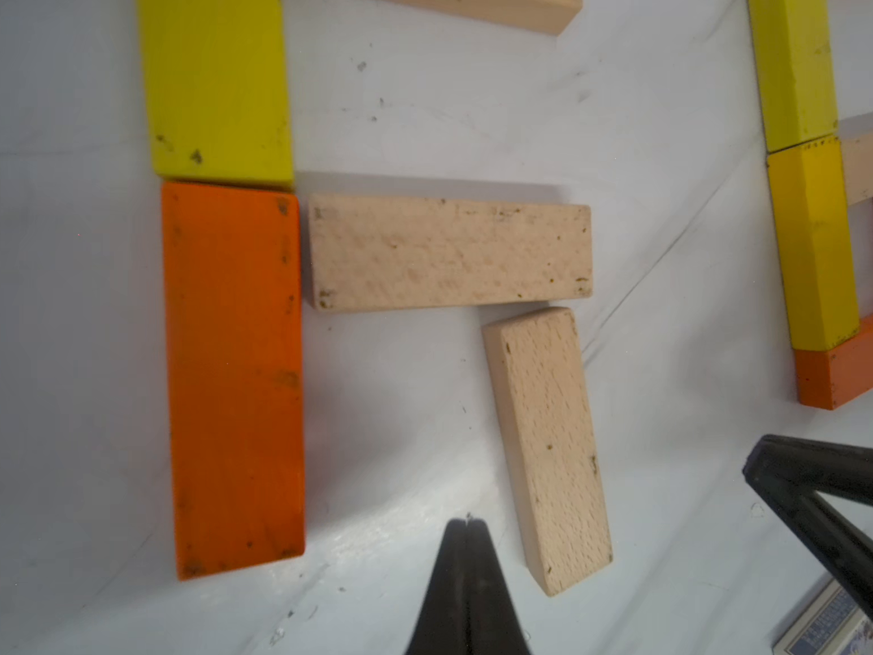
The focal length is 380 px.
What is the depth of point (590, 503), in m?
0.133
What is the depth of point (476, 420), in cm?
13.2
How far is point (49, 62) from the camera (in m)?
0.086
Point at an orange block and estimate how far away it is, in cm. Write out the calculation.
Pixel: (231, 263)
Edges: (229, 188), (240, 566)
Size in pixels = sqrt((240 - 229)**2 + (566 - 188)**2) = 378 px
Actual size ~ 8.7 cm
Depth = focal length * actual size / size in pixels = 380 * 8.7 / 378 = 8.7 cm
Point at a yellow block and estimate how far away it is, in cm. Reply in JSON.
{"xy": [213, 42], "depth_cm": 8.6}
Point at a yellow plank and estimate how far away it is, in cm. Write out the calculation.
Pixel: (789, 22)
Edges: (757, 75), (831, 67)
Size in pixels = sqrt((831 - 757)**2 + (75 - 67)**2) = 74 px
Actual size ~ 3.0 cm
Depth = focal length * actual size / size in pixels = 380 * 3.0 / 74 = 15.4 cm
